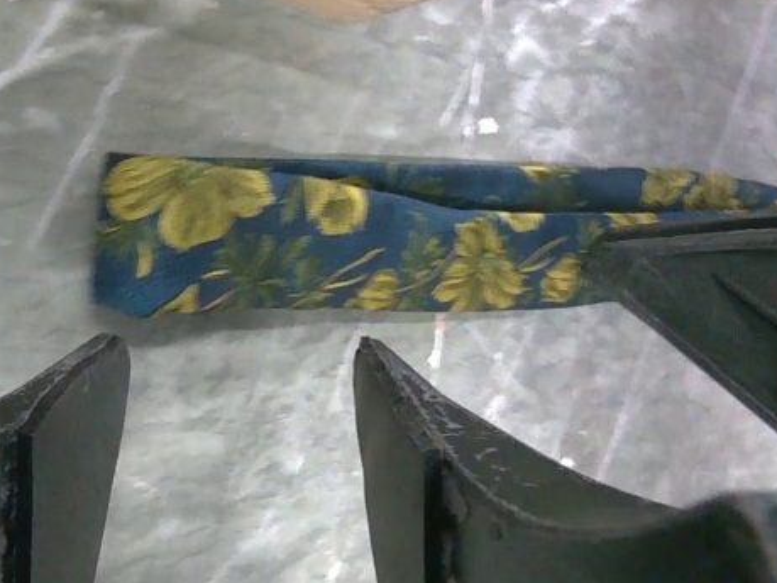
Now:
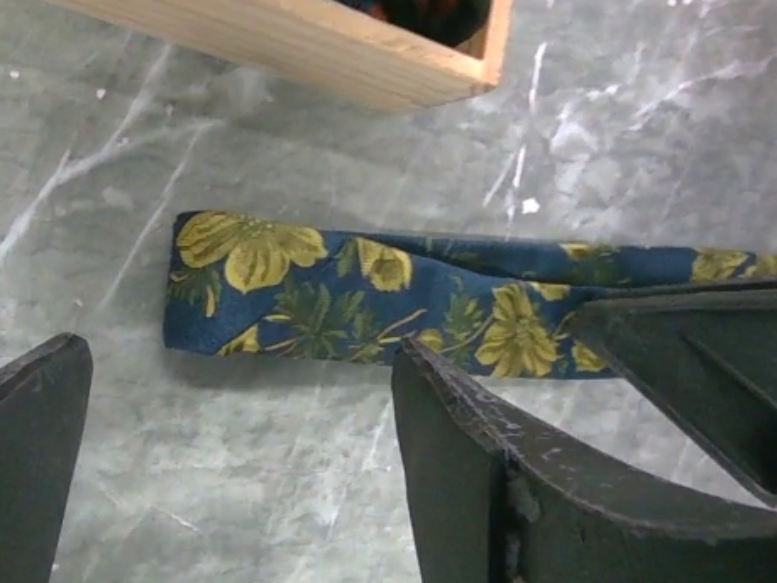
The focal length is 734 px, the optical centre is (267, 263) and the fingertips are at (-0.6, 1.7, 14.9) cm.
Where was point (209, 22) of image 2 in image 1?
out of view
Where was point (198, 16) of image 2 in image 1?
out of view
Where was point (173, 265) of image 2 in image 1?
[101, 213]
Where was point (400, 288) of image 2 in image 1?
[352, 230]
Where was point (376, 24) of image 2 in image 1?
out of view
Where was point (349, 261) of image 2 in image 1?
[295, 207]
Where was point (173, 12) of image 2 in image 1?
out of view
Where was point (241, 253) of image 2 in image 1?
[178, 205]
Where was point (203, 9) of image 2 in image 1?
out of view
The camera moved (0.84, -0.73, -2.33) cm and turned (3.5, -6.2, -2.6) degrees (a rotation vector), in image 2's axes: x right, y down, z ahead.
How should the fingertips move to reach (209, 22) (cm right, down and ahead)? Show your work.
Same point in image 1: out of view, so can't triangulate
Depth: about 18.9 cm
Right of the camera = (x - centre x) * depth / focal length = (209 - 267) * 18.9 / 734 = -1.5 cm
Down from the camera = (y - centre y) * depth / focal length = (22 - 263) * 18.9 / 734 = -6.2 cm
Offset = (right, down, depth) - fingertips = (-1.5, -6.2, 18.9) - (-0.6, 1.7, 14.9) = (-0.9, -7.9, 4.0) cm
Between the fingers? no
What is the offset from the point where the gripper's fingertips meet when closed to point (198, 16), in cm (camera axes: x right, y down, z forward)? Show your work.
Same point in image 1: out of view, so can't triangulate
Depth: about 18.5 cm
Right of the camera = (x - centre x) * depth / focal length = (198 - 267) * 18.5 / 734 = -1.7 cm
Down from the camera = (y - centre y) * depth / focal length = (16 - 263) * 18.5 / 734 = -6.2 cm
Offset = (right, down, depth) - fingertips = (-1.7, -6.2, 18.5) - (-0.6, 1.7, 14.9) = (-1.1, -7.9, 3.6) cm
Between the fingers? no
